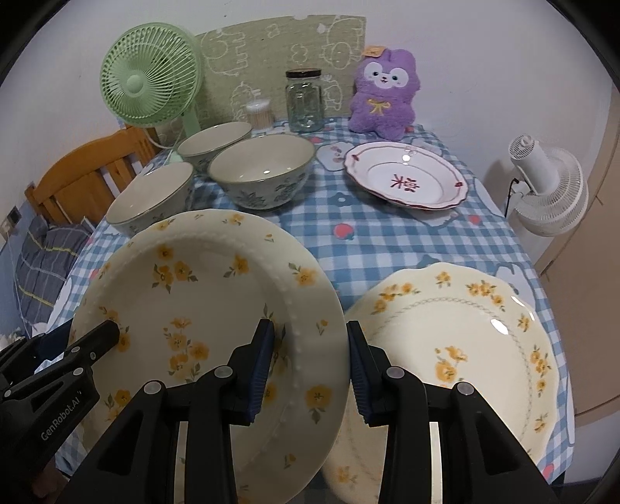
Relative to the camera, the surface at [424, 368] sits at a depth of 15.7 cm.
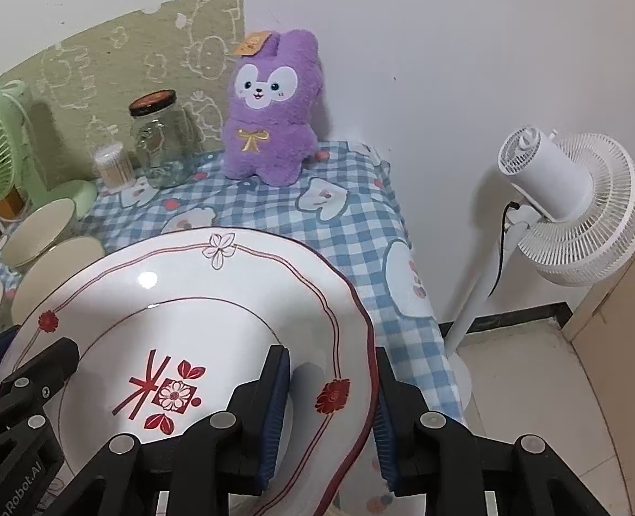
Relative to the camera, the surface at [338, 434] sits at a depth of 9.0 cm.
